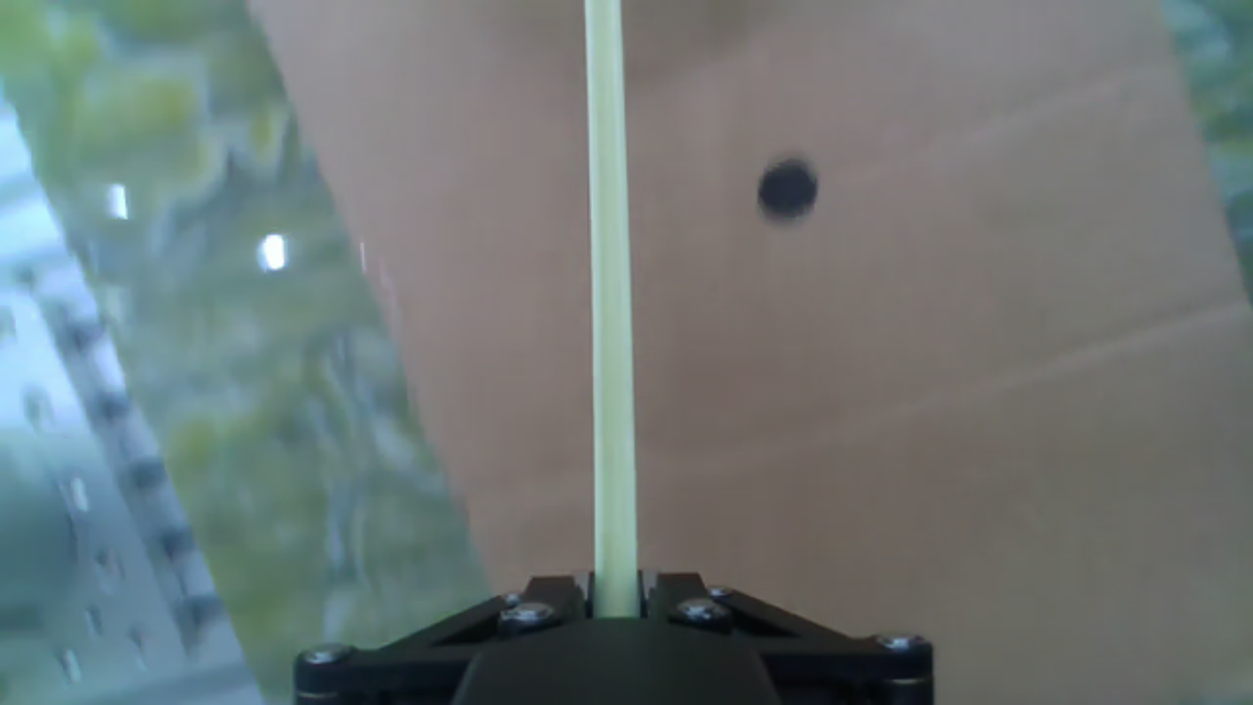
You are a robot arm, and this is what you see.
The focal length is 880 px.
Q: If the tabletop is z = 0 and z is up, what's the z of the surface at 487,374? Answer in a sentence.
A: Measured up from the tabletop, the surface at 487,374 is at 0.0 centimetres.
